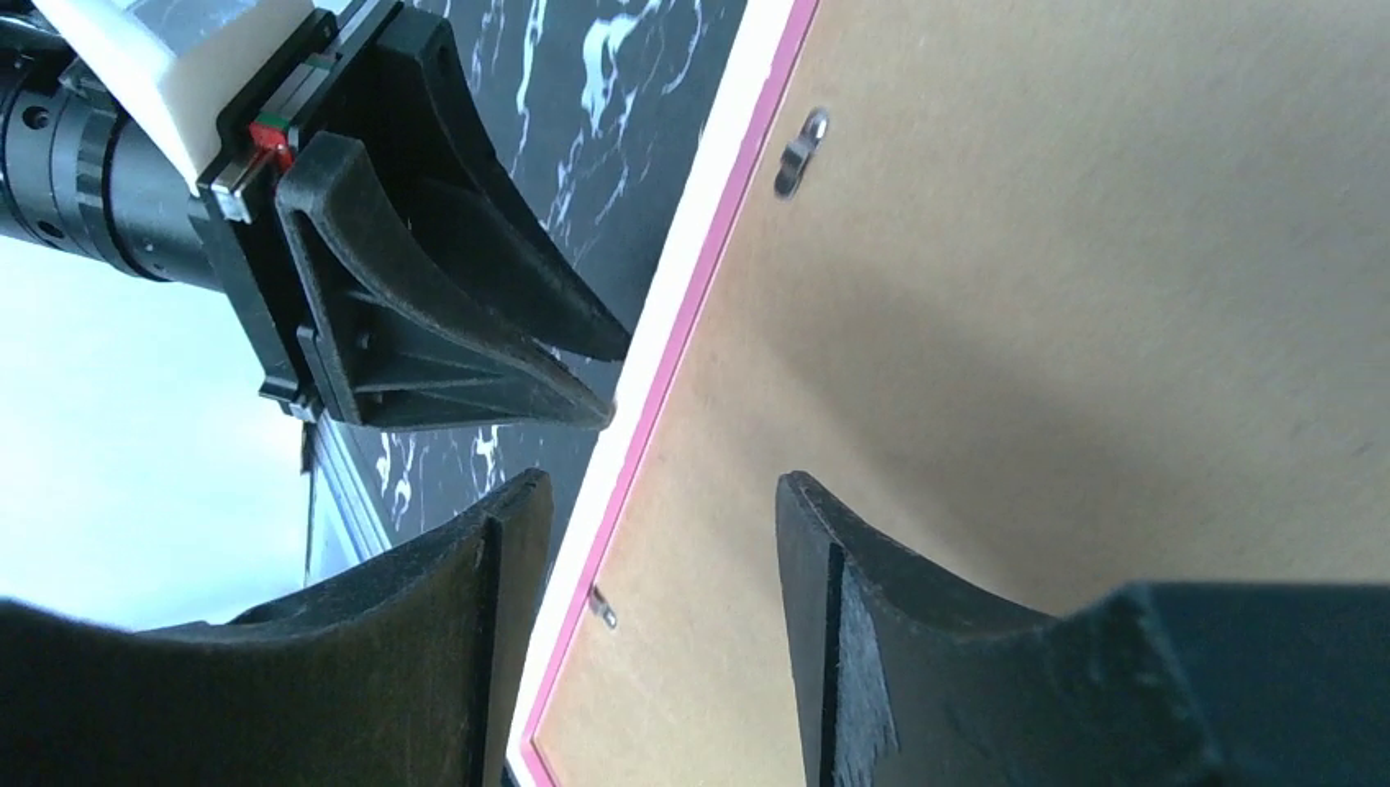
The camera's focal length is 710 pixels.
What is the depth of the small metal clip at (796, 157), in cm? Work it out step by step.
Physical size ≈ 2.4 cm
Endpoints: (777, 194), (822, 109)
Size in pixels = √((822 − 777)² + (194 − 109)²) = 96 px
Distance from the camera = focal length × physical size ÷ size in pixels = 710 × 2.4 ÷ 96 = 17.8 cm
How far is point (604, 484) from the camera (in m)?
0.254
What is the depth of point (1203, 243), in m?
0.125
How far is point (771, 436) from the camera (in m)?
0.207
